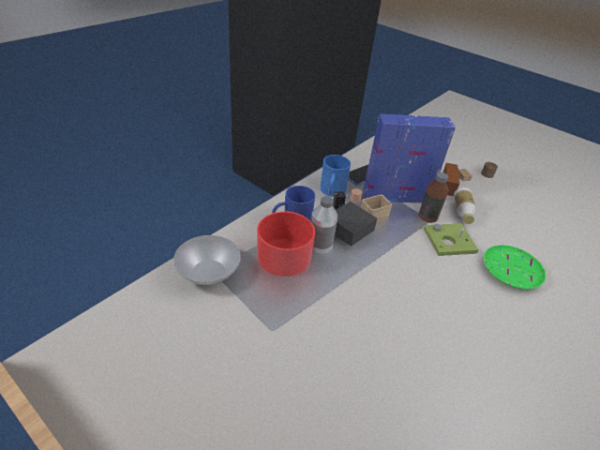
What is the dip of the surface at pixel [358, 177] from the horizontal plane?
1°

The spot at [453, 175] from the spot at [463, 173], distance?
9cm

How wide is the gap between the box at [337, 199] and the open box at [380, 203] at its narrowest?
5cm

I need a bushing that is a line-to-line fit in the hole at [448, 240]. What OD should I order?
4cm

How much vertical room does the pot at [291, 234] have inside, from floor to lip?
9cm

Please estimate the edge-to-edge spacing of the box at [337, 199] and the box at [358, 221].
1cm

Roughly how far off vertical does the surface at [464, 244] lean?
90°

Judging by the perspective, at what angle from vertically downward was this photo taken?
49°

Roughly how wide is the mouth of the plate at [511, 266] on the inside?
15cm

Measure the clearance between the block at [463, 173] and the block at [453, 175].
2cm

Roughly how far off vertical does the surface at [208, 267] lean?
90°

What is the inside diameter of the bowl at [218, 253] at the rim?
15cm

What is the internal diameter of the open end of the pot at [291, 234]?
13cm

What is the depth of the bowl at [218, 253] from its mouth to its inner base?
5cm

